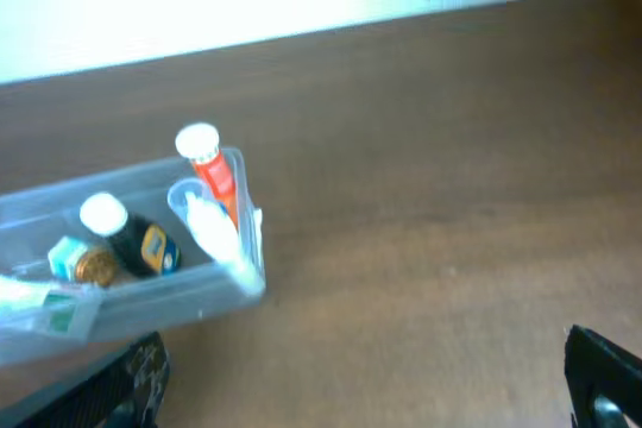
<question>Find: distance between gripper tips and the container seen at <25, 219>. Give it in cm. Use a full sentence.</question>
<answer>The distance from the fingertips to the container seen at <25, 219> is 42.6 cm.</answer>
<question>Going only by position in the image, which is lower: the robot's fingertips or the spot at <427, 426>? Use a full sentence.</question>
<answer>The spot at <427, 426> is lower in the image.</answer>
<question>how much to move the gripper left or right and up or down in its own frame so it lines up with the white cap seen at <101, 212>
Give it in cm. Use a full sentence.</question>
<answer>The sideways and vertical offset from the gripper's axis to the white cap seen at <101, 212> is 20.8 cm left and 6.0 cm down.</answer>
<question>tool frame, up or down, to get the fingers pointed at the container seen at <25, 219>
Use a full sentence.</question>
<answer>For pointing at the container seen at <25, 219>, the required vertical shift in the gripper frame is down.</answer>
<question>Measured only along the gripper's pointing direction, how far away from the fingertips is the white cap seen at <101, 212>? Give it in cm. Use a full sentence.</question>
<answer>Along where the gripper points, the separation between its tips and the white cap seen at <101, 212> is 21.6 cm.</answer>
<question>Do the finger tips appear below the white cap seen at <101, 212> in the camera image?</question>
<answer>Yes.</answer>
